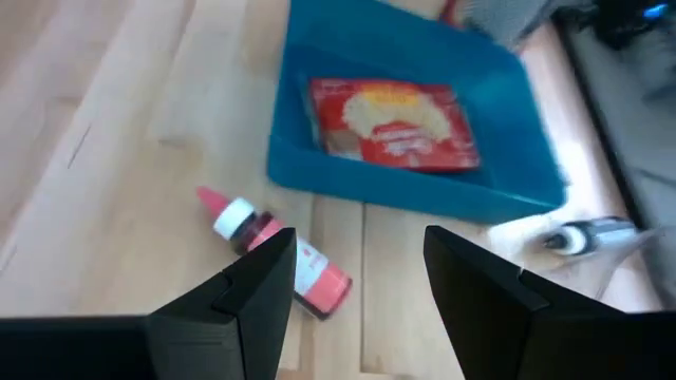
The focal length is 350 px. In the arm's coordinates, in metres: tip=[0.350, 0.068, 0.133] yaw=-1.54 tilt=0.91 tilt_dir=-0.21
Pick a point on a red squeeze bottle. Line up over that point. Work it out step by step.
Red squeeze bottle: at (322, 284)
Going straight down, the gripper lands at: (286, 317)
Gap right in the image ≈ 0.015 m
Gap up in the image ≈ 0.016 m
Image right, in the arm's axes = (cos(yaw), sin(yaw)) = (cos(-1.54), sin(-1.54)) = (0.031, -1.000)
Image up, in the arm's axes = (-sin(yaw), cos(yaw)) = (1.000, 0.031)
Move = gap right * image right + gap up * image up = 0.015 * (0.031, -1.000) + 0.016 * (1.000, 0.031) = (0.016, -0.015) m
Goal = tip + move = (0.350, 0.068) + (0.016, -0.015) = (0.366, 0.053) m
Distance to move = sqrt(0.016^2 + (-0.015)^2) = 0.022 m
Already lined up (within 0.02 m)? 0.022 >= 0.02, so no
